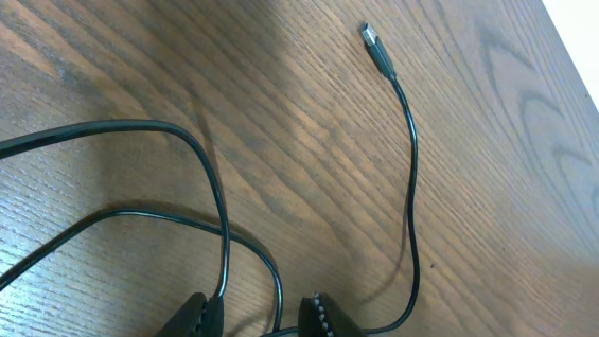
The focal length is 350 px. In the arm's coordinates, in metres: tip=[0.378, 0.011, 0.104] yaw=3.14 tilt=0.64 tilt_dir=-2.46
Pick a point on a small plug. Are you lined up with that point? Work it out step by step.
Small plug: at (376, 49)
Going straight down, the gripper lands at: (160, 239)
Gap right in the picture ~ 0.157 m
Gap up in the picture ~ 0.128 m
Picture right, in the arm's axes = (cos(yaw), sin(yaw)) = (cos(3.14), sin(3.14)) = (-1.000, 0.002)
Picture up, in the arm's axes = (-sin(yaw), cos(yaw)) = (-0.002, -1.000)
Move = gap right * picture right + gap up * picture up = 0.157 * (-1.000, 0.002) + 0.128 * (-0.002, -1.000) = (-0.157, -0.128) m
New position = tip + move = (0.378, 0.011) + (-0.157, -0.128) = (0.221, -0.117) m
Length of the move = sqrt((-0.157)**2 + (-0.128)**2) = 0.203 m
Lined up (within 0.02 m)? 0.203 >= 0.02, so no
